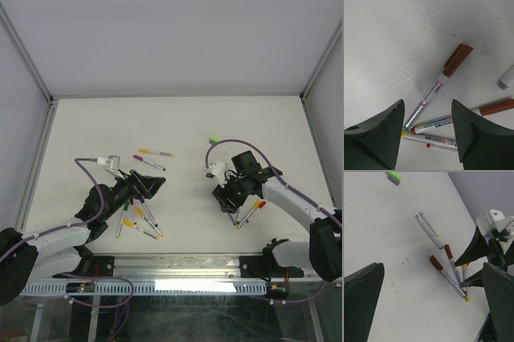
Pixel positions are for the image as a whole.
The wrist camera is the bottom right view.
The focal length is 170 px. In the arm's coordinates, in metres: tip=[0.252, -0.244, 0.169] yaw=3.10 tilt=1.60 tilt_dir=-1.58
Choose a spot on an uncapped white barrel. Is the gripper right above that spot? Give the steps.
Uncapped white barrel: at (429, 233)
Going straight down, the gripper lands at: (352, 309)
Gap right in the image: about 0.123 m
Gap up in the image: about 0.233 m
Image right, in the arm's axes = (cos(yaw), sin(yaw)) = (cos(3.10), sin(3.10)) = (-0.999, 0.042)
Image up, in the arm's axes = (-sin(yaw), cos(yaw)) = (-0.042, -0.999)
Move = gap right * image right + gap up * image up = 0.123 * (-0.999, 0.042) + 0.233 * (-0.042, -0.999) = (-0.133, -0.228) m
Target = tip + move = (0.252, -0.244) + (-0.133, -0.228) = (0.119, -0.472) m
Distance to move = sqrt((-0.133)^2 + (-0.228)^2) = 0.264 m
Lined up (within 0.02 m)? 0.264 >= 0.02, so no
